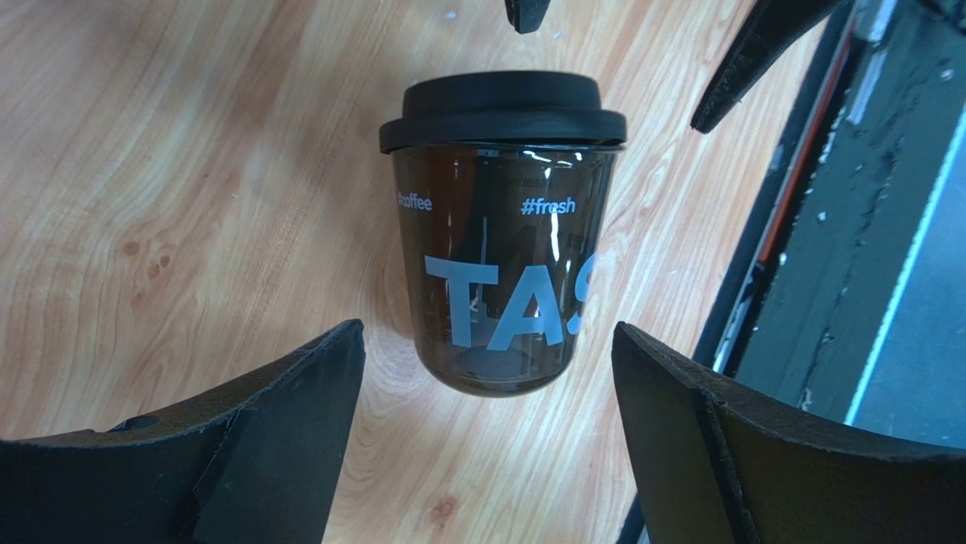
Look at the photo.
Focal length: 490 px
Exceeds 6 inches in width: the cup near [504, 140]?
no
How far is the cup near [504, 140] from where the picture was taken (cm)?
Close to 14.1 centimetres.
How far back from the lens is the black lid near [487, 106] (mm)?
Approximately 146 millimetres.
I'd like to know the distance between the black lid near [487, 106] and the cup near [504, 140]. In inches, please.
Best guess: 0.5 inches.
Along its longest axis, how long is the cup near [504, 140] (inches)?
Approximately 4.3 inches.
